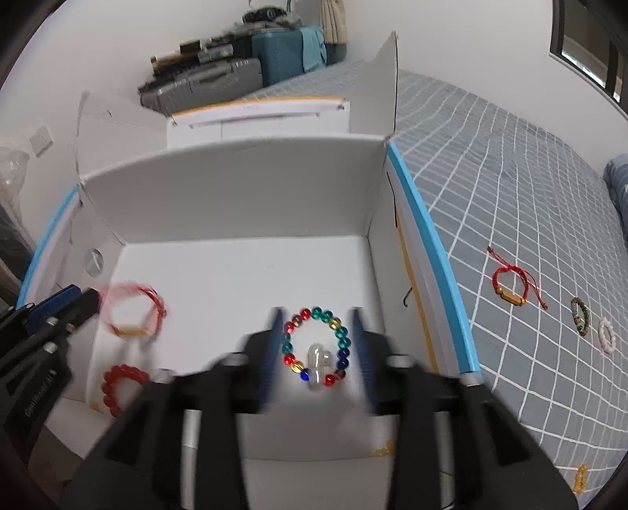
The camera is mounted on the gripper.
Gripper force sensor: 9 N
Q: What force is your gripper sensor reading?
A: It reads 9 N.
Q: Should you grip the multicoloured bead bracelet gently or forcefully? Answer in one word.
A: Gently
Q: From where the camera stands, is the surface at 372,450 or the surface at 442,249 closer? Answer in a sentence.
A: Looking at the surface at 372,450 and the surface at 442,249, the camera sits closer to the surface at 442,249.
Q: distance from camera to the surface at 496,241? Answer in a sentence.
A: Along the camera's viewing axis, the surface at 496,241 is 280 millimetres out.
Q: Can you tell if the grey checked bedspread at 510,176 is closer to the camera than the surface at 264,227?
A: No
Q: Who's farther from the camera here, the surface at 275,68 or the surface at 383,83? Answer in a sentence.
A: Of the surface at 275,68 and the surface at 383,83, the one with the larger depth is the surface at 275,68.
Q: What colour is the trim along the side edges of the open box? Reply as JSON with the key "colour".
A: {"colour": "blue"}
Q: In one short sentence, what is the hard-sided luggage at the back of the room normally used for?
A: It is used for carrying clothes and belongings when travelling.
